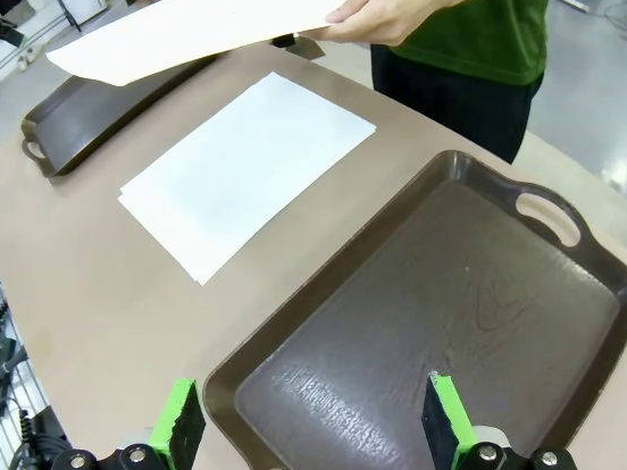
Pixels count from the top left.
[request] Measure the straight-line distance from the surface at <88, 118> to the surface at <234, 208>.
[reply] 40.6 cm.
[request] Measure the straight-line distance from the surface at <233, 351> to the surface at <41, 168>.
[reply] 49.2 cm.
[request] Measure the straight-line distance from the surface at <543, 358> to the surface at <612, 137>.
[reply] 177.2 cm.
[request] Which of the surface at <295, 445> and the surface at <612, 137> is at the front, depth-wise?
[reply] The surface at <295, 445>.
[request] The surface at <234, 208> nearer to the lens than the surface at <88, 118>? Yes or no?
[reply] Yes.
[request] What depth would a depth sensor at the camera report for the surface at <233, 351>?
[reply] 36.2 cm.
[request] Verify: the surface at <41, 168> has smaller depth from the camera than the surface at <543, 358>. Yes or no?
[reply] No.
